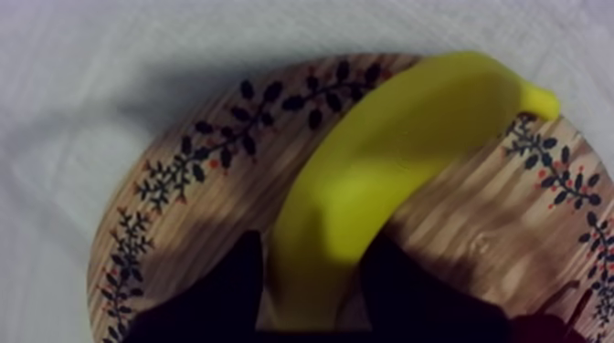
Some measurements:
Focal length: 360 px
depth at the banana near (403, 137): 0.107 m
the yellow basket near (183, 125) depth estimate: not in the image
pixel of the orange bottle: not in this picture
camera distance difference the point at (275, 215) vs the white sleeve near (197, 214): not in view
